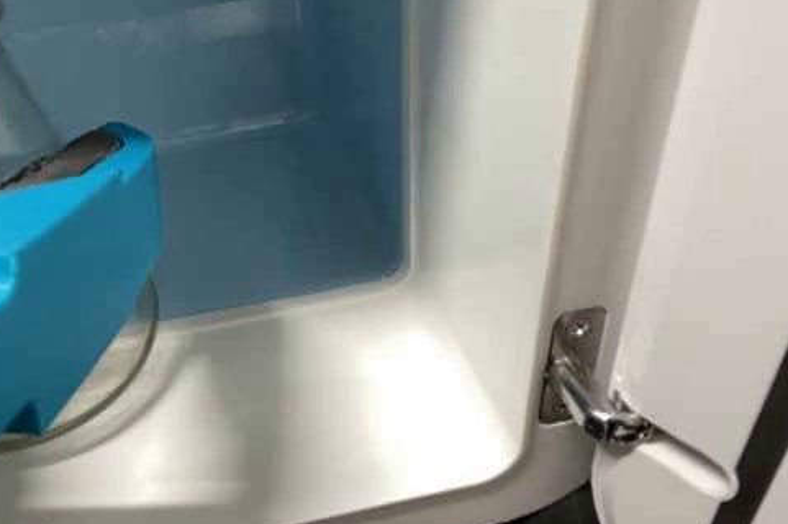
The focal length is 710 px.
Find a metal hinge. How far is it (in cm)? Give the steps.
Pixel: (574, 395)
Endpoints: (555, 323), (606, 444)
Span in pixels = sqrt((606 - 555)^2 + (444 - 323)^2) = 131 px
Physical span: about 2.8 cm
Depth = focal length * physical span / span in pixels = 710 * 2.8 / 131 = 15.2 cm
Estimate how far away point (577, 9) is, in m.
0.120
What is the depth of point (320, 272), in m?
0.259
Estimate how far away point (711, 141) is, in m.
0.116
